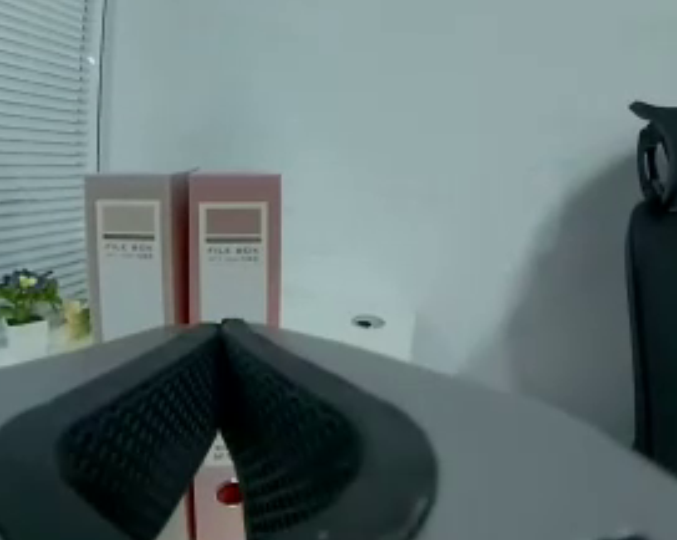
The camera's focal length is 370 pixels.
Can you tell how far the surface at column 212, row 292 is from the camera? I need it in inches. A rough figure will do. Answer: Approximately 9 in.
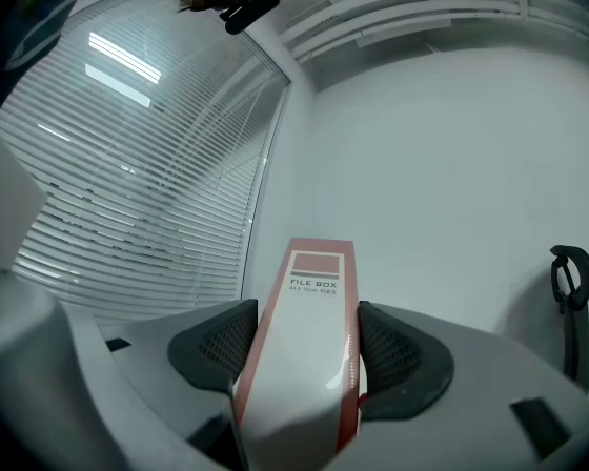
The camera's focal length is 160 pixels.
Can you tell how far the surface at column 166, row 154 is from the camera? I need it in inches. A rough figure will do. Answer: Approximately 16 in.
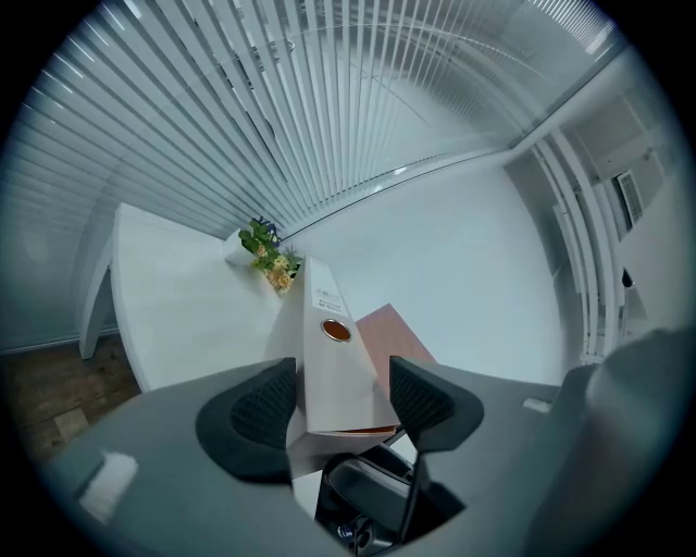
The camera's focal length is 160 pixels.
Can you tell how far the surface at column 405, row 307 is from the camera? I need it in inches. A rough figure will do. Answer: Approximately 35 in.
